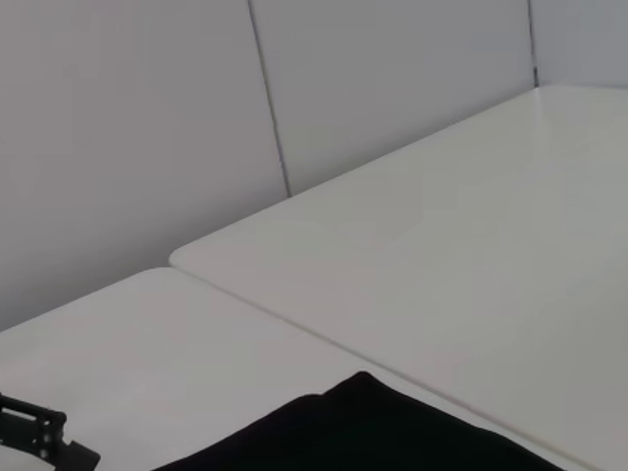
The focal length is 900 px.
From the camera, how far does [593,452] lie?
515mm

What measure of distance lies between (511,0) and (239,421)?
2.345 ft

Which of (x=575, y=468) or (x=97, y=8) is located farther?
(x=97, y=8)

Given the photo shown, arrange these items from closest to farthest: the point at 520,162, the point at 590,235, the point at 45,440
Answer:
the point at 45,440
the point at 590,235
the point at 520,162

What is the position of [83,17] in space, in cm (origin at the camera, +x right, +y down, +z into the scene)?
(-21.5, -20.5, 83.3)

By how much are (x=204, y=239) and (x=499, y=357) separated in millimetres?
393

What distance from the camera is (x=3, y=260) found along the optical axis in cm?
86.1

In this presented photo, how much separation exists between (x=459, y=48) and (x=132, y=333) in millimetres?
559

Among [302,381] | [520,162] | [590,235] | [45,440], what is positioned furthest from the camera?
[520,162]

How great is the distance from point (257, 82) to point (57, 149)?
0.225 metres

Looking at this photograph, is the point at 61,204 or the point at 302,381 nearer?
the point at 302,381

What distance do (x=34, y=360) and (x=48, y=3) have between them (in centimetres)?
32.1

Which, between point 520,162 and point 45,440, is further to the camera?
point 520,162

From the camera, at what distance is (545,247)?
75.8 cm

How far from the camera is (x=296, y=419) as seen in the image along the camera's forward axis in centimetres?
58.7

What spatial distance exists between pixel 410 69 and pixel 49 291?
1.583 ft

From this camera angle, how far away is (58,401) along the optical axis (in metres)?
0.677

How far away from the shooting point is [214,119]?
3.077 ft

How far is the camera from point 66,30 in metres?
0.828

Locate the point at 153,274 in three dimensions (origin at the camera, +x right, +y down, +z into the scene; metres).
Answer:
(-0.155, 0.037, 0.868)

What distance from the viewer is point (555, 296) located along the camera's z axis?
2.237 ft

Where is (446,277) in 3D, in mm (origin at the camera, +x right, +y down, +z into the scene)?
(108, 34, 744)

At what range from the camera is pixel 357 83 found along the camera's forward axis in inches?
40.27
